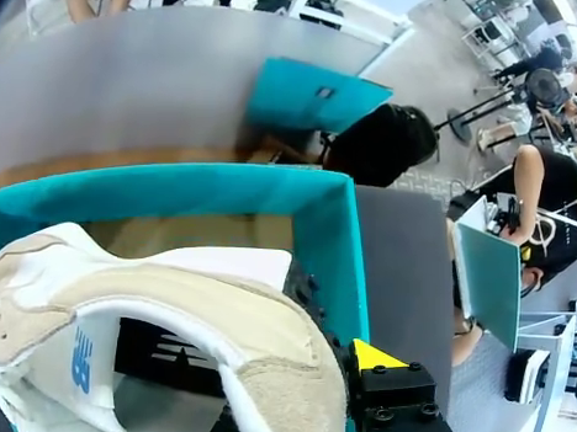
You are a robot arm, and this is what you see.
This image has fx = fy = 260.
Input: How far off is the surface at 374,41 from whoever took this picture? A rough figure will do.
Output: 76 centimeters
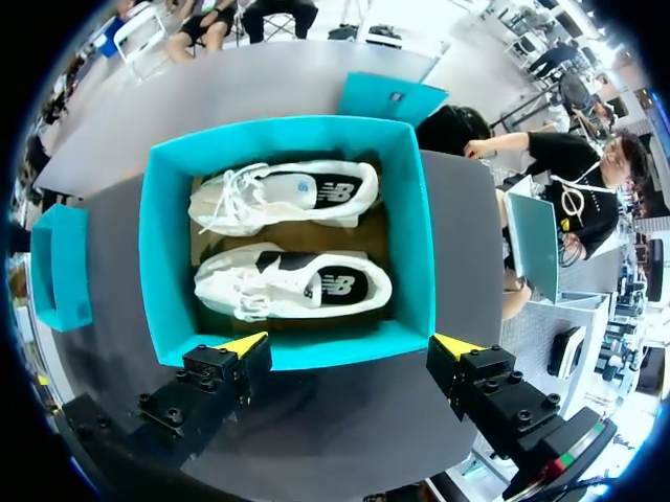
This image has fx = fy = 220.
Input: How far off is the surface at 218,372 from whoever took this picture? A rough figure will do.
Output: 6 centimeters
